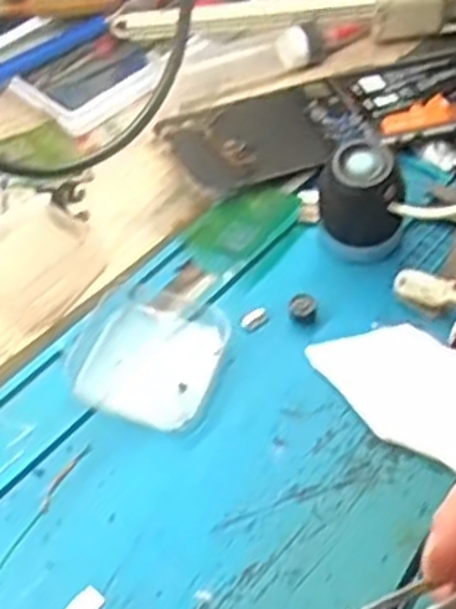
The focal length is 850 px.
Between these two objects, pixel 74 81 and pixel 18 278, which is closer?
pixel 18 278

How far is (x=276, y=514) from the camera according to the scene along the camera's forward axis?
33.9cm

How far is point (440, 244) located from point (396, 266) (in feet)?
0.085

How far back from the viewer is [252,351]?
389 mm

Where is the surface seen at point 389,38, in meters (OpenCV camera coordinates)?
(0.103, -0.168, 0.539)

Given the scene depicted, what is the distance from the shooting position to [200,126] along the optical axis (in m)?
0.483

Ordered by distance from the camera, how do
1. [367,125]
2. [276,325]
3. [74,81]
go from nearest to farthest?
1. [276,325]
2. [367,125]
3. [74,81]

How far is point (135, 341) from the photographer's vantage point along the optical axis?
0.395 metres

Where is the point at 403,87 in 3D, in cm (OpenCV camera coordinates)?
(10.1, -12.4, 48.4)

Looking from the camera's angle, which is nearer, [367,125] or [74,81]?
[367,125]

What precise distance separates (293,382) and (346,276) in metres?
0.068

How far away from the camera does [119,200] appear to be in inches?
18.46

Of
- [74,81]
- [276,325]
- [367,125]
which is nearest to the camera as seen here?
[276,325]

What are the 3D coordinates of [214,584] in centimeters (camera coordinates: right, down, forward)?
(-0.5, 10.8, 32.4)

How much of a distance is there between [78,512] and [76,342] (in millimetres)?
84

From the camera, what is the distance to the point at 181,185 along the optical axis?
0.461 metres

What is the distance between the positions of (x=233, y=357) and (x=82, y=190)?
0.149 meters

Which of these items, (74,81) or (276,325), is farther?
(74,81)

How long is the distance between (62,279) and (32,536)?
0.136 metres

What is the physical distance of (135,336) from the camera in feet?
1.302

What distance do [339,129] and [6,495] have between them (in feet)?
0.838

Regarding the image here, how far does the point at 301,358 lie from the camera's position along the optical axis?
1.264 feet

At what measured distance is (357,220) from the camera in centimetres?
39.9
